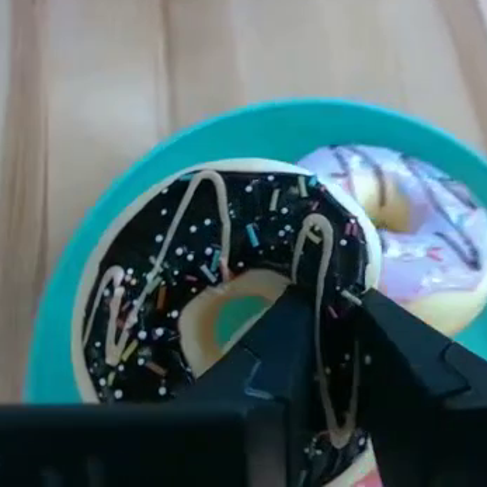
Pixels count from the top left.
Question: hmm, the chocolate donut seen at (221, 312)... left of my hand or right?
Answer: left

